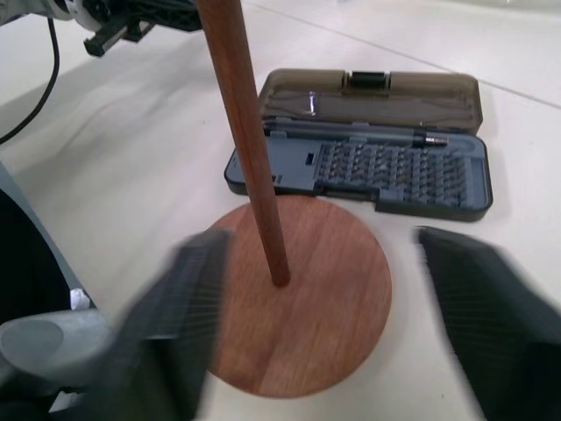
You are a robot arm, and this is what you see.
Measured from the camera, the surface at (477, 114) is 301 millimeters away.
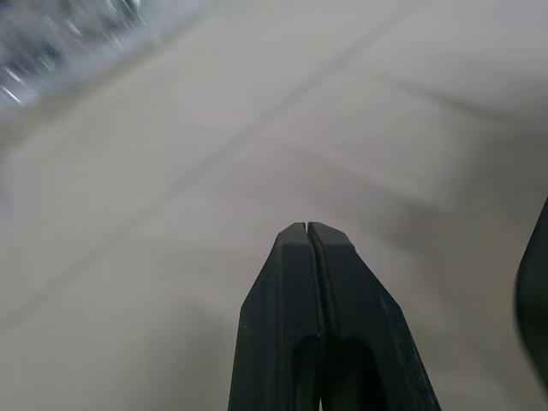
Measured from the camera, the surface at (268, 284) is 67 millimeters away.
